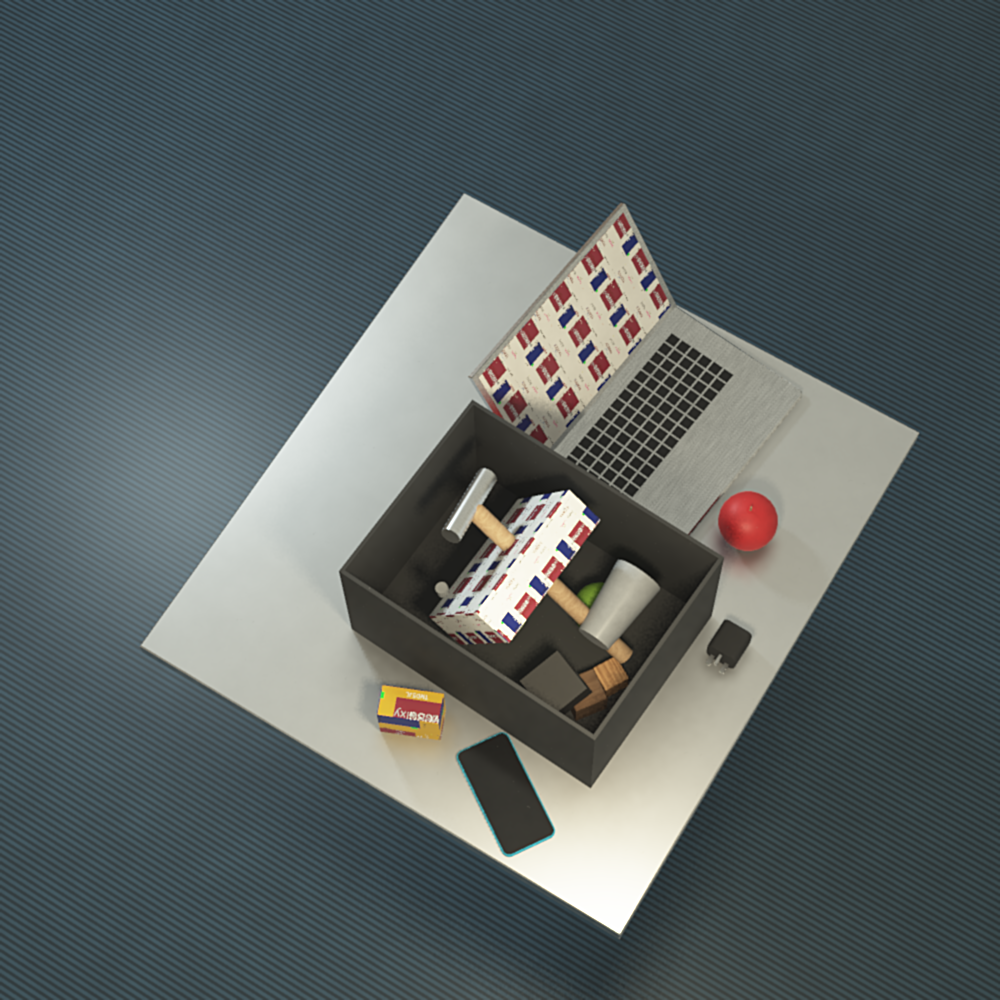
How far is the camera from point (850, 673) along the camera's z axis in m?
3.83

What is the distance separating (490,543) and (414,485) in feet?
0.45

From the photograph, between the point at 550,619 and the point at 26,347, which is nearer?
the point at 550,619

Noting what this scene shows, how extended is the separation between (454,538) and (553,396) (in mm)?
350

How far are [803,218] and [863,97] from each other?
299mm

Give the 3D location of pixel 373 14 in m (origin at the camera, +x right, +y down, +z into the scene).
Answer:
(-0.250, -0.961, 4.380)

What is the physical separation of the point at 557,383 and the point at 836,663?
980mm

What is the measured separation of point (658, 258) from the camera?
163.53 inches

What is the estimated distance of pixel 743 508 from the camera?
3.05m

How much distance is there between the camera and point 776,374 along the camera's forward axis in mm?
3201

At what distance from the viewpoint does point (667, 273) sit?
13.585 ft

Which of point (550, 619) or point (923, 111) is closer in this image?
point (550, 619)

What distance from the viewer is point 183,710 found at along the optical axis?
3.82m

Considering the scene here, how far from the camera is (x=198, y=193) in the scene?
13.858 ft

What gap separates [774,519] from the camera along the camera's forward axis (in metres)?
3.06

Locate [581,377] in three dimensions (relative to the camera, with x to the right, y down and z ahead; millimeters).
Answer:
(116, -175, 3151)

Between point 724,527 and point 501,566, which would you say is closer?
point 501,566
